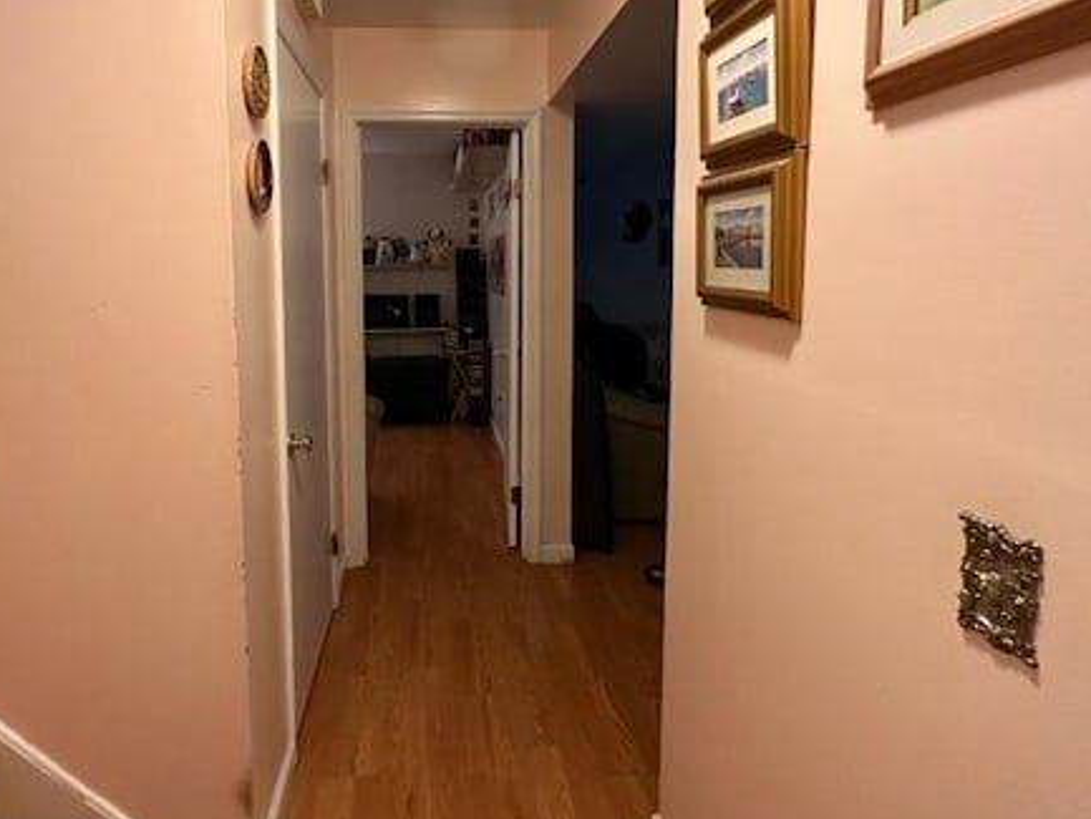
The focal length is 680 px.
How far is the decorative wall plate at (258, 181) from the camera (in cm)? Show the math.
Edge pixels: (260, 138), (260, 215)
Physical size ≈ 17.8 cm
Size in the image = 215 - 138 = 77 px
Distance from the camera = focal length * physical size / size in the image = 680 * 17.8 / 77 = 157.2 cm
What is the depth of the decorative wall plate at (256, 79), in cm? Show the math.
Edge pixels: (256, 45), (256, 121)
Physical size ≈ 17.2 cm
Size in the image = 121 - 45 = 76 px
Distance from the camera = focal length * physical size / size in the image = 680 * 17.2 / 76 = 153.9 cm
